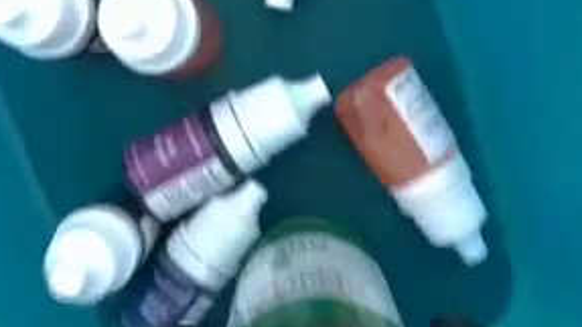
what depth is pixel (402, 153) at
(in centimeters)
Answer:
Around 14.5 centimeters.
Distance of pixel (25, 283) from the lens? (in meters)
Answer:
0.165 meters.
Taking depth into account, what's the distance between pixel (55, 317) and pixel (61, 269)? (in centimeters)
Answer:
approx 4.4 centimeters
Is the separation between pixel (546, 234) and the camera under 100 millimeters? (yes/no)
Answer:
no
